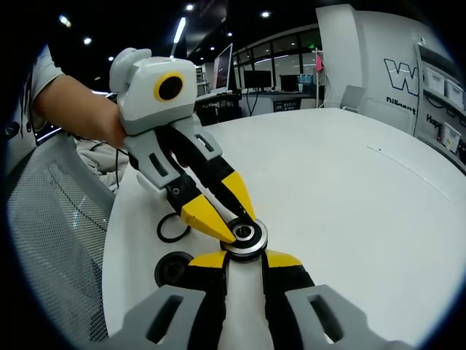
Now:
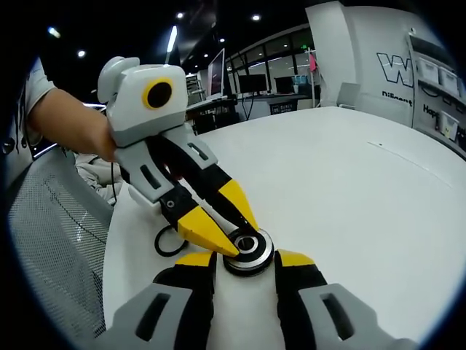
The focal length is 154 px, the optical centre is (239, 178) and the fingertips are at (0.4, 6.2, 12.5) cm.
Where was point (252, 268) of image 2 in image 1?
[246, 254]
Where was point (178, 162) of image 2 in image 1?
[185, 152]
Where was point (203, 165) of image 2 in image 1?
[208, 156]
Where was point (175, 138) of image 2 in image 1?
[183, 128]
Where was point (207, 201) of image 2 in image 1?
[210, 190]
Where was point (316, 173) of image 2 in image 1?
[315, 171]
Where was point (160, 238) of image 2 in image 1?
[162, 225]
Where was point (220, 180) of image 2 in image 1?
[223, 171]
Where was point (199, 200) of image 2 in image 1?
[202, 188]
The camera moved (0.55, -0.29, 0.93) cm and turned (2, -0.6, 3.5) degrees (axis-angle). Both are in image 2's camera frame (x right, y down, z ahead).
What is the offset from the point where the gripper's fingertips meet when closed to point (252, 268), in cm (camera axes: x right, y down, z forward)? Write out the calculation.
Same point in image 1: (246, 254)
Lens distortion: too large to triangulate
Depth by eye: about 10.3 cm
Right of the camera: about 0.9 cm
Down from the camera: about 6.8 cm
From the fingertips = (right, down, depth) - fingertips = (0.9, 6.8, 10.3) - (0.4, 6.2, 12.5) = (0.5, 0.6, -2.2) cm
Between the fingers? yes
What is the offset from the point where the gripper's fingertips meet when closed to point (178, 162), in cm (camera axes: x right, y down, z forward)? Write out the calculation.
Same point in image 1: (185, 152)
Lens distortion: small
With the camera's turn undone = (185, 152) rotated by (-2, 0.6, -3.5) degrees = (186, 161)
Shift in x = 186 - 178 = 8 px, too small to triangulate
Depth by eye: about 13.7 cm
Right of the camera: about -5.8 cm
Down from the camera: about -1.5 cm
From the fingertips = (right, down, depth) - fingertips = (-5.8, -1.5, 13.7) - (0.4, 6.2, 12.5) = (-6.2, -7.7, 1.2) cm
Between the fingers? no
